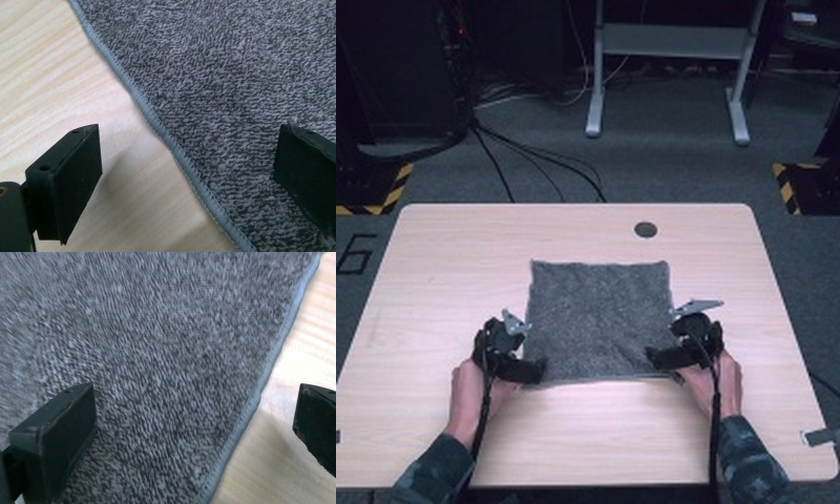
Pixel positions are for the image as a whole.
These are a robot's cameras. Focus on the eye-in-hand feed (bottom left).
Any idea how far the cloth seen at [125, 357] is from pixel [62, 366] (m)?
0.029 m or so.
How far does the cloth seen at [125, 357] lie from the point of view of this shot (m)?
Somewhere near 0.105 m.
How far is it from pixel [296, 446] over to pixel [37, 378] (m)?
My estimate is 0.122 m.
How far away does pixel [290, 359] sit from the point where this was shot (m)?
0.119 m from the camera.
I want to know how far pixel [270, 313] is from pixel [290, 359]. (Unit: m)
Roughly 0.027 m in a straight line.
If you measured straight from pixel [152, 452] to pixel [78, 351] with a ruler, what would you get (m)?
0.058 m
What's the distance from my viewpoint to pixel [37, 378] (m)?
It's about 0.104 m away.
